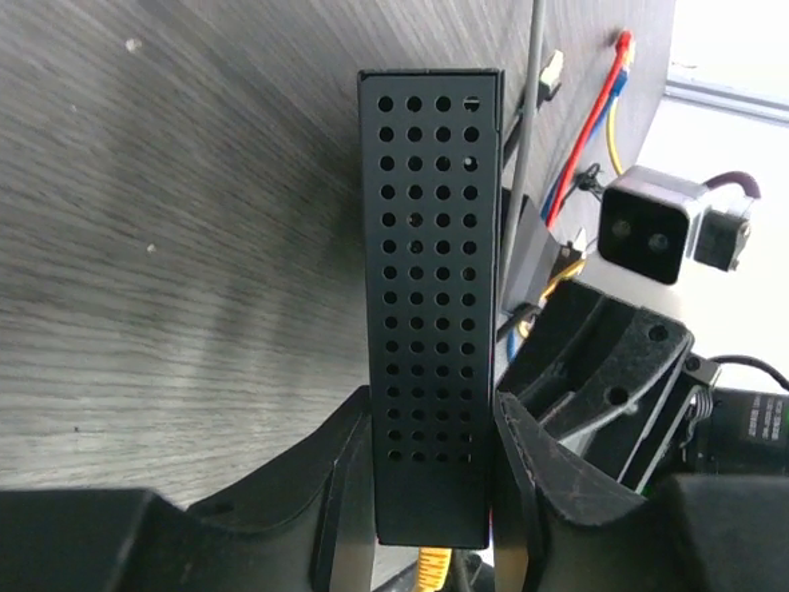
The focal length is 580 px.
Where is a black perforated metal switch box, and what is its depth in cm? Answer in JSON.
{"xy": [429, 110], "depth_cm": 9.7}
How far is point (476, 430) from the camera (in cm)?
11.5
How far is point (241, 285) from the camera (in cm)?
17.7
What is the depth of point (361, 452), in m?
0.094
